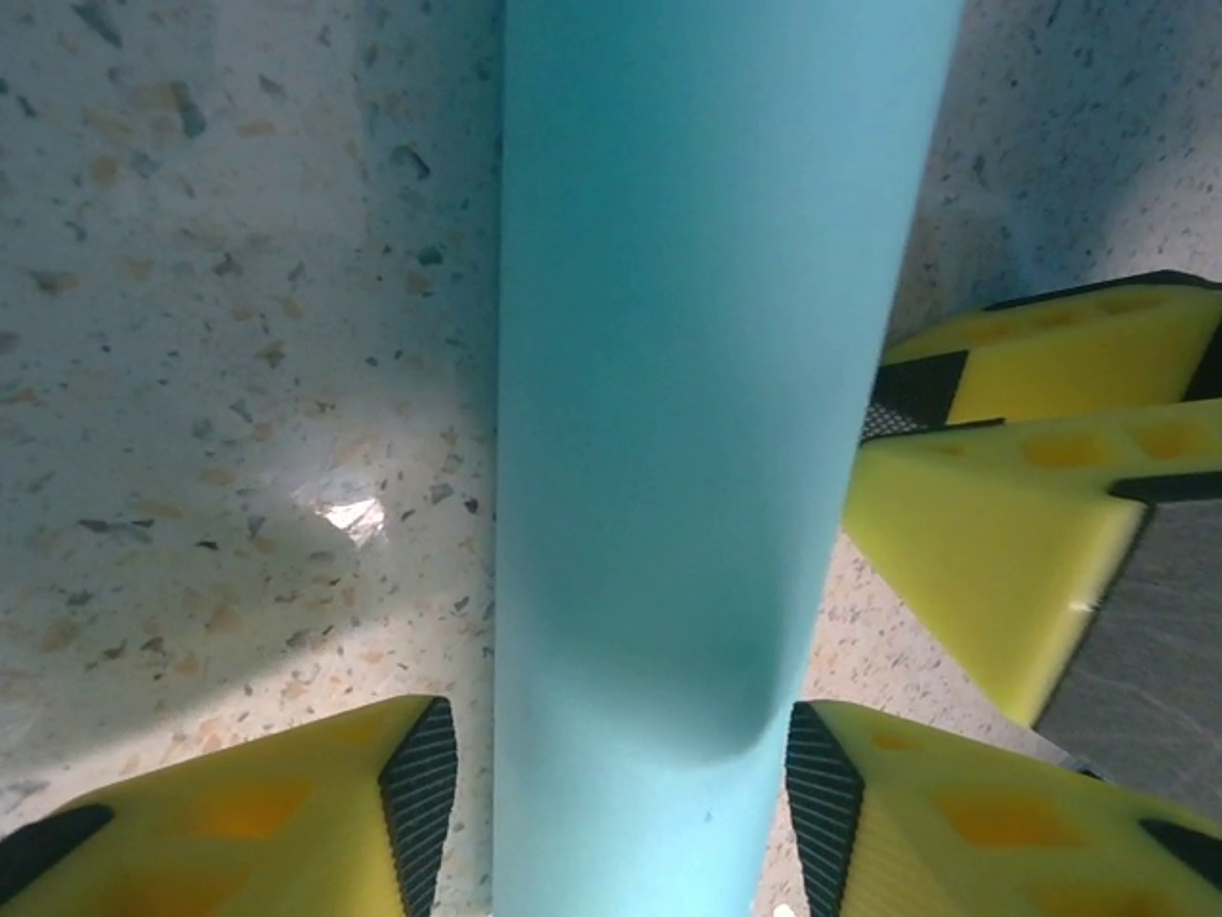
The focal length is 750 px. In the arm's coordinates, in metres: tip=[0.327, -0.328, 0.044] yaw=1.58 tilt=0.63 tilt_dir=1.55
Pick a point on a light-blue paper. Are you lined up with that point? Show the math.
Light-blue paper: at (715, 161)
Spot straight below the gripper: (583, 690)
Offset right in the picture ~ 0.017 m
Offset up in the picture ~ 0.065 m
Picture right, in the arm's axes = (cos(yaw), sin(yaw)) = (cos(1.58), sin(1.58)) = (-0.009, 1.000)
Picture up, in the arm's axes = (-sin(yaw), cos(yaw)) = (-1.000, -0.009)
Move = offset right * picture right + offset up * picture up = 0.017 * (-0.009, 1.000) + 0.065 * (-1.000, -0.009) = (-0.065, 0.016) m
Target = tip + move = (0.327, -0.328) + (-0.065, 0.016) = (0.262, -0.312) m
Distance to move = sqrt((-0.065)**2 + 0.016**2) = 0.067 m
Lined up (within 0.02 m)? 0.067 >= 0.02, so no
